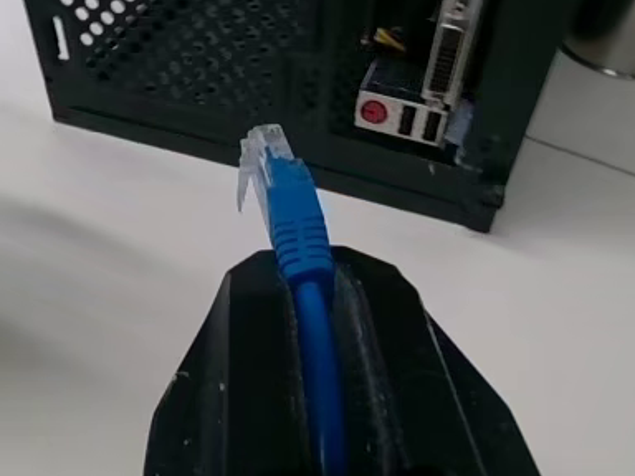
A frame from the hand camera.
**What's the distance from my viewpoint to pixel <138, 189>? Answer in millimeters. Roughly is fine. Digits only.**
254

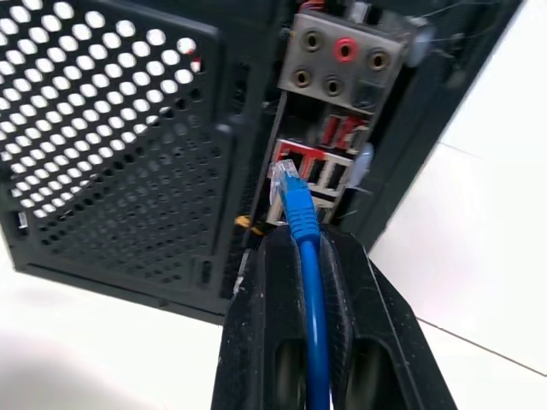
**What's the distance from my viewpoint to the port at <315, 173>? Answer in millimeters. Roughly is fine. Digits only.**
141

